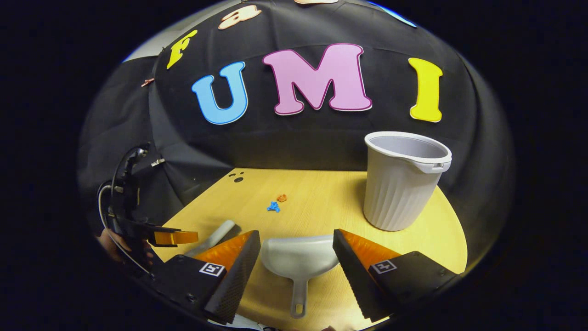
Estimate the distance from the camera to the surface at (205, 223). Answer in centimetres. Just the number.
45.0
Range to the dustpan @ (299, 259) (centimetres)? Just the number.
29.3
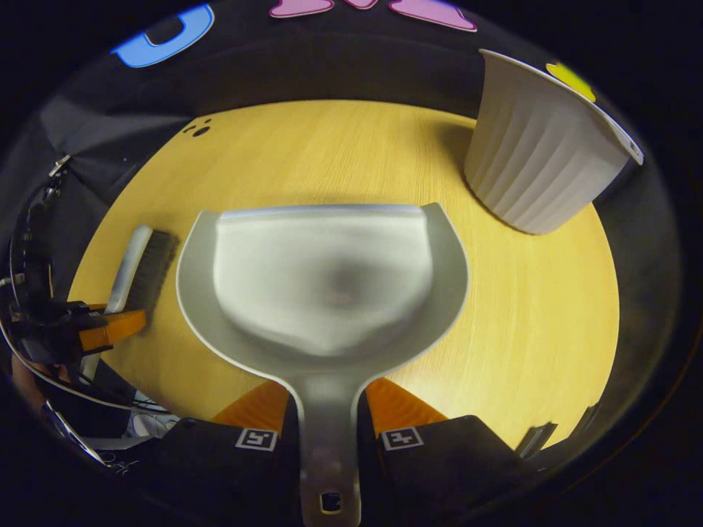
Estimate the distance from the camera to the surface at (434, 181). Answer in centimetres. Just the number.
29.2
Range to the surface at (363, 162) (centimetres)? Just the number.
31.1
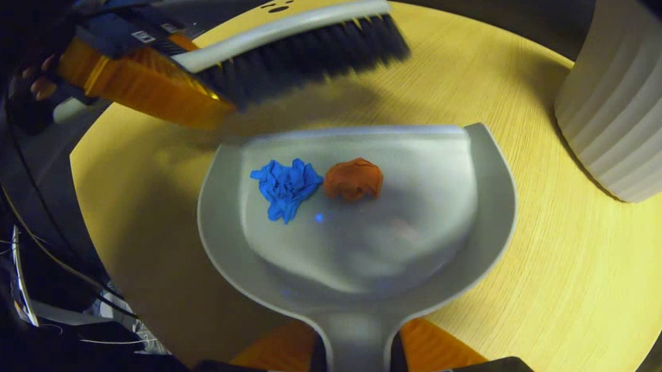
Estimate the distance from the camera to the surface at (561, 287). Answer in centimetres. Just the number.
12.4
Range to the surface at (274, 183) (centimetres)? Just the number.
19.3
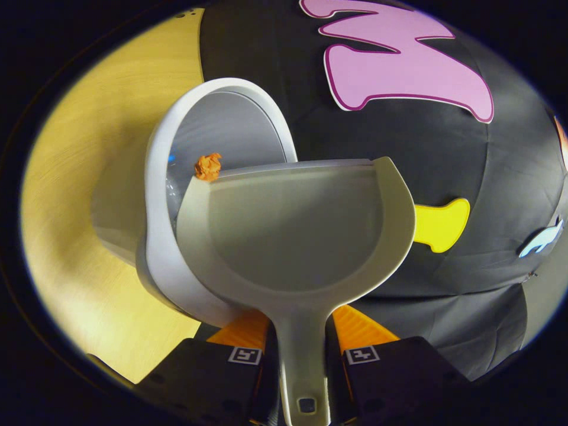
Estimate the distance from the camera to the surface at (422, 300). Answer in centimetres. Just the number.
76.6
Range to the surface at (432, 331) (centimetres)? Just the number.
69.0
